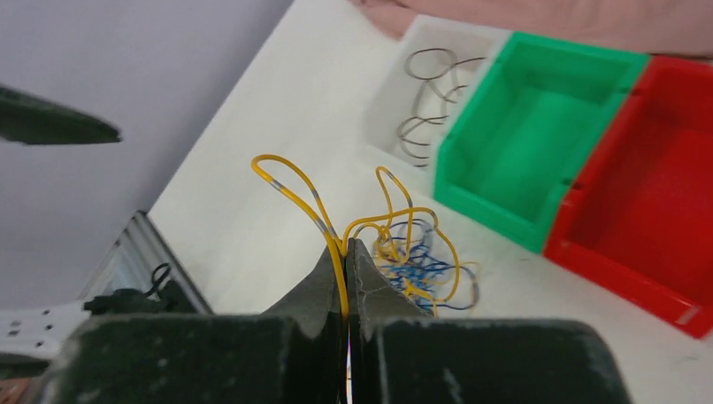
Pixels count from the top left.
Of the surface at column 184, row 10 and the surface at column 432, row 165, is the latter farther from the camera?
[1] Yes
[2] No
2
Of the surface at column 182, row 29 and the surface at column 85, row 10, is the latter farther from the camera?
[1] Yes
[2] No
2
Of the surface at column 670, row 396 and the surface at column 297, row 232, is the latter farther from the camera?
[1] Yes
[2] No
1
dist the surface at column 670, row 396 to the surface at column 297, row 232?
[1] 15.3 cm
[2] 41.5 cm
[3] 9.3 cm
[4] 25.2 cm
2
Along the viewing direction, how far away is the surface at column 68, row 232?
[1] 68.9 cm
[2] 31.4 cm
1
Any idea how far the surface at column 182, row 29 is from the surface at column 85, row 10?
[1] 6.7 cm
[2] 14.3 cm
2
